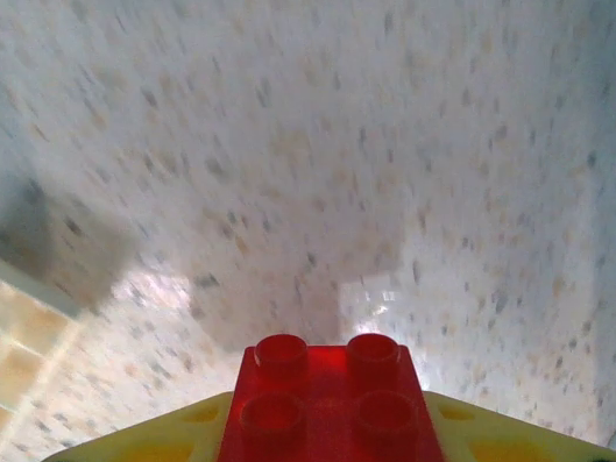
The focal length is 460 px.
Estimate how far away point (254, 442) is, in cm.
6.5
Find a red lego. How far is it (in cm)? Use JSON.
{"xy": [331, 440], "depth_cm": 6.8}
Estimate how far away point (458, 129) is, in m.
0.110
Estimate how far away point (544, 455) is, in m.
0.066
